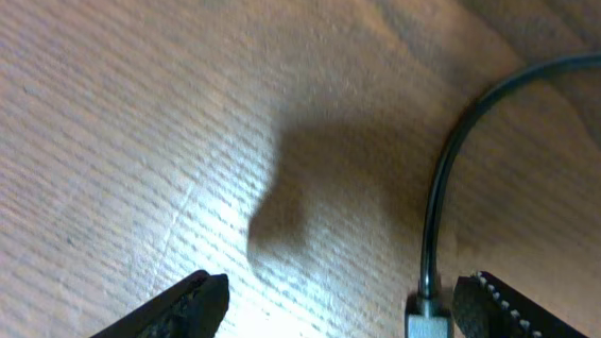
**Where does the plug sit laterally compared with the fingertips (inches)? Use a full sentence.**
The left/right gap between the gripper fingers and the plug measures 1.2 inches right.

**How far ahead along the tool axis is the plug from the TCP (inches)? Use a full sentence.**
For the fingertips to be even with the plug, the arm must advance 0.4 inches.

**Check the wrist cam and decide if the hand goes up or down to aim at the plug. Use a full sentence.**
In the wrist camera frame, the gripper points at the plug by going down.

